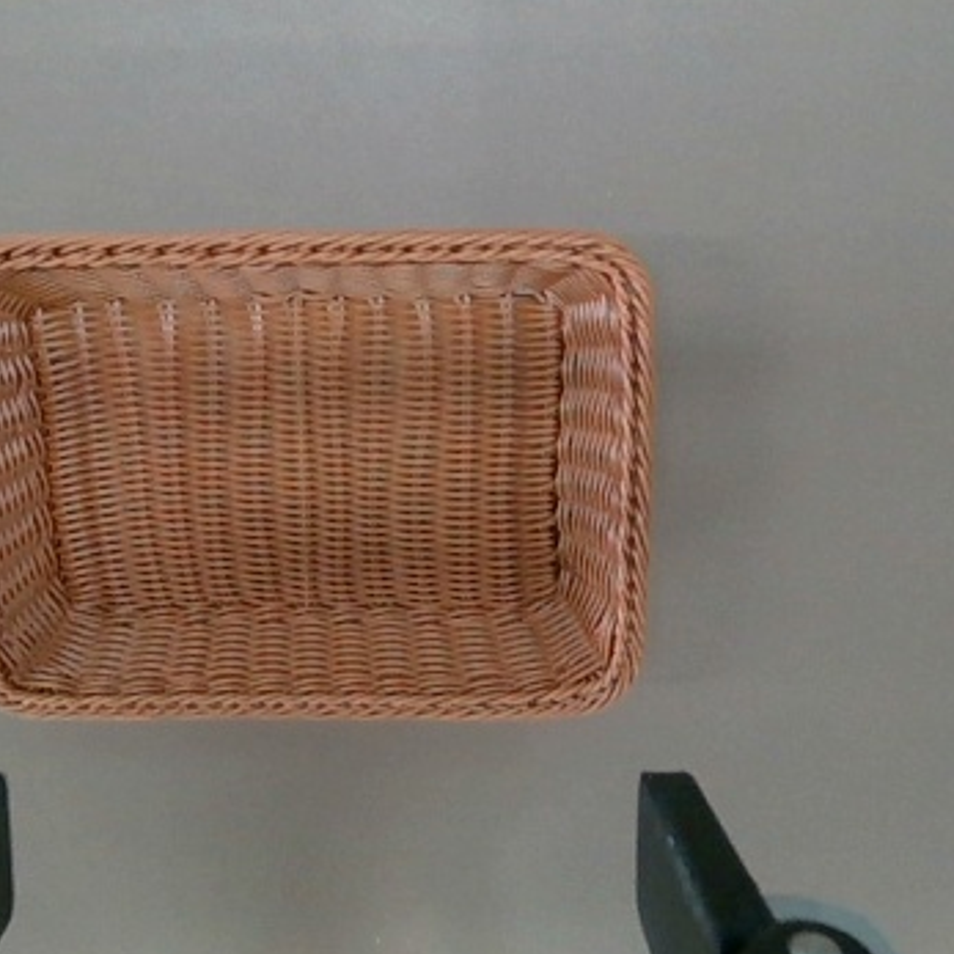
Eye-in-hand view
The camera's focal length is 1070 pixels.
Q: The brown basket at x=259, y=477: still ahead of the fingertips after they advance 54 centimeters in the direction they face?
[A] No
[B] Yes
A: A
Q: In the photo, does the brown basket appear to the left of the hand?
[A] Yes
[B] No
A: A
